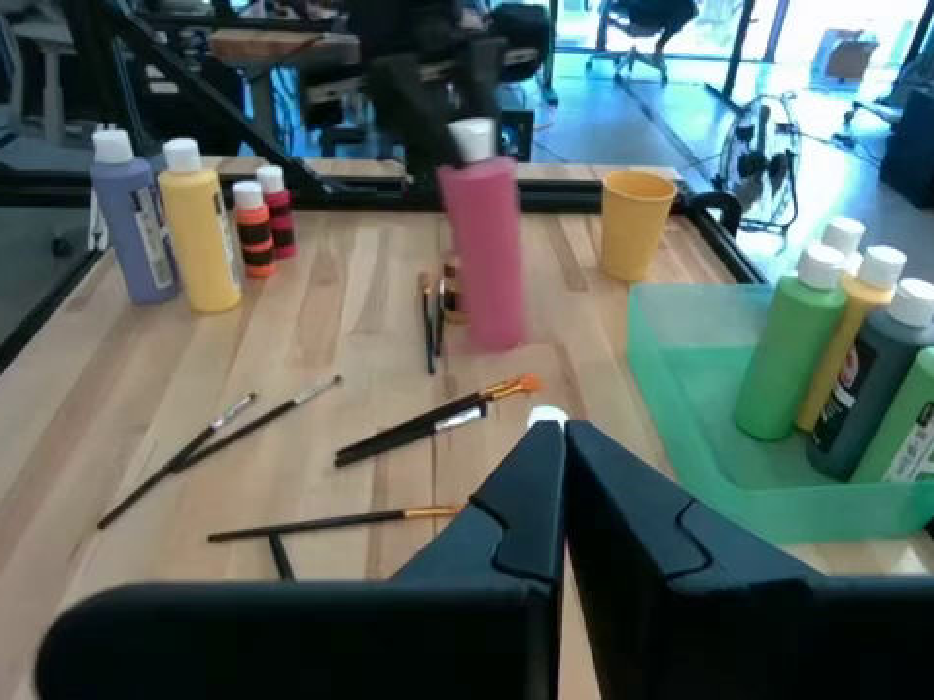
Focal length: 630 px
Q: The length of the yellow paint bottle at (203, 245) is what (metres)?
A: Maybe 0.161 m.
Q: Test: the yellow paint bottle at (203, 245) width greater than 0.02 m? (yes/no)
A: Yes.
